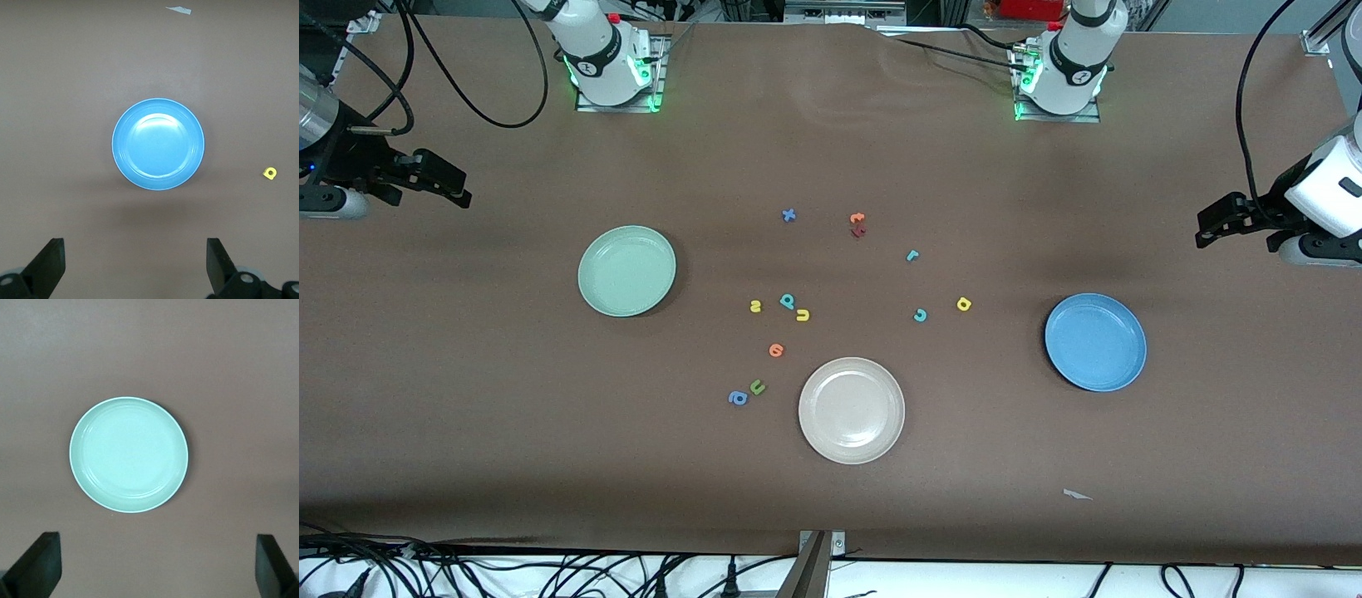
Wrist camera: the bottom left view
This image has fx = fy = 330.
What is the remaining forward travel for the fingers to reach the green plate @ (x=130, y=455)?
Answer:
40.9 cm.
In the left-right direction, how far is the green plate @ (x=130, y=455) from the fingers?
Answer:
Left: 7.7 cm.
